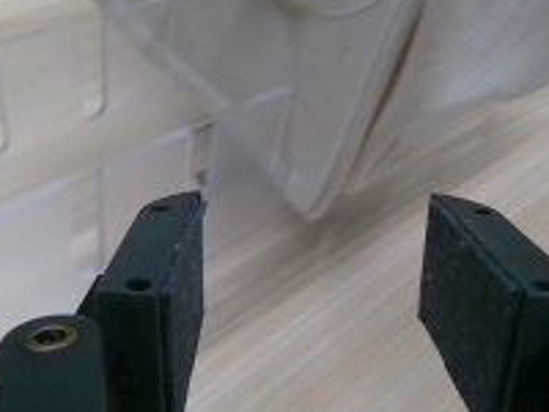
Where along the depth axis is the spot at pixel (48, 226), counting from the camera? 0.155 m
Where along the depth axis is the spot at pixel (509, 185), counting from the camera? 0.277 m
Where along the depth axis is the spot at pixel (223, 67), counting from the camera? 0.220 m
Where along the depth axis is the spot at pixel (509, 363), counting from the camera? 0.081 m
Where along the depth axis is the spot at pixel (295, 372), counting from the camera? 0.199 m
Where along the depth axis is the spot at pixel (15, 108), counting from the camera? 0.203 m
